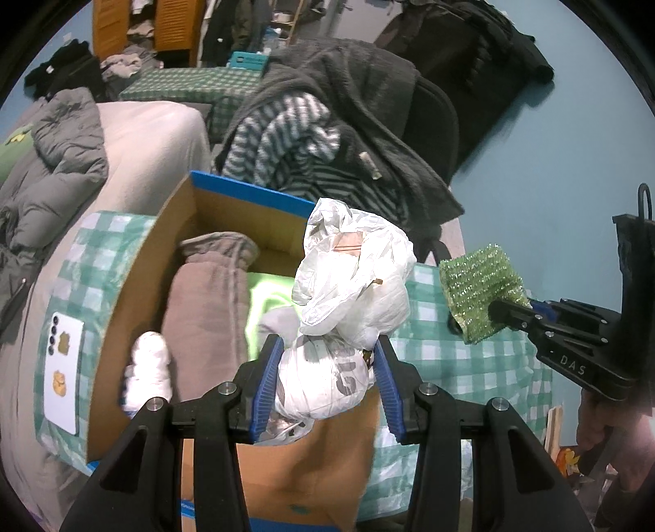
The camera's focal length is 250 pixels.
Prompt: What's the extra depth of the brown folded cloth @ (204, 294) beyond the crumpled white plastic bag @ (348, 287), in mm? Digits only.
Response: 123

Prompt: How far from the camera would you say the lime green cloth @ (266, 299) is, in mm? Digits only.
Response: 287

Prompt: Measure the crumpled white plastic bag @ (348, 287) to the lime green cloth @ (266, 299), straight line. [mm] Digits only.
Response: 199

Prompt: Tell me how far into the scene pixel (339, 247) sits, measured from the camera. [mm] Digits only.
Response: 121

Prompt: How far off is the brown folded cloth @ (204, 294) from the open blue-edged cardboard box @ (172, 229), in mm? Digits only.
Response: 78

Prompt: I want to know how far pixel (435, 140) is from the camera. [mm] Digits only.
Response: 430

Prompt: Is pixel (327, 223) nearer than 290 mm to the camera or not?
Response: yes

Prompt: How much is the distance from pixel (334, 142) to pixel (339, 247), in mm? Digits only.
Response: 327

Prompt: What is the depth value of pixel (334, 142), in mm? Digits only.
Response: 373

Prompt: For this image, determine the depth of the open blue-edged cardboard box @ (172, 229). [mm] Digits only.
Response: 224

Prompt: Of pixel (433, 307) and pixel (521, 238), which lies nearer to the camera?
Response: pixel (433, 307)

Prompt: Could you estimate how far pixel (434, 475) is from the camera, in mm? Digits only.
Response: 41

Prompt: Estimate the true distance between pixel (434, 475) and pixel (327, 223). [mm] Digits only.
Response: 120

